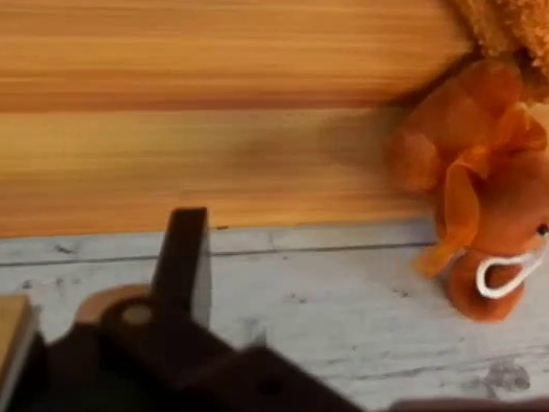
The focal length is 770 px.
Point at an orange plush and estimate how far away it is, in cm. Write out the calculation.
Position in the image: (494, 178)
Endpoints: (433, 91), (522, 291)
Apparent size = √((522 − 433)² + (291 − 91)²) = 219 px
Real size ≈ 6.9 cm
Distance from the camera = focal length × real size ÷ apparent size = 770 × 6.9 ÷ 219 = 24.3 cm
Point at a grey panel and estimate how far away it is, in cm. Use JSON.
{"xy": [341, 295], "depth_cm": 25.5}
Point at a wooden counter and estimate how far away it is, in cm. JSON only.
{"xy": [101, 22], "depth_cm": 21.9}
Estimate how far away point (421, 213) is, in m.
0.28
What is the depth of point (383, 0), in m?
0.23
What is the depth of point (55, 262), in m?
0.25
